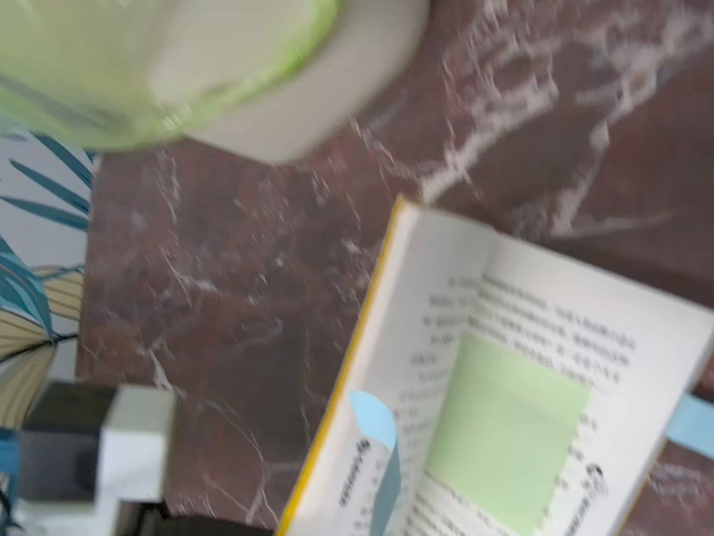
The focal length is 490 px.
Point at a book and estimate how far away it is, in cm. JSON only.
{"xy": [533, 363], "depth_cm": 24.8}
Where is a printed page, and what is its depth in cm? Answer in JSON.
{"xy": [433, 261], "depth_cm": 19.9}
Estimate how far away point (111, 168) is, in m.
0.618
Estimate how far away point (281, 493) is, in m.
0.380
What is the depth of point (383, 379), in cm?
20.3
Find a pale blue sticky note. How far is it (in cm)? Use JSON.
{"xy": [706, 429], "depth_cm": 21.1}
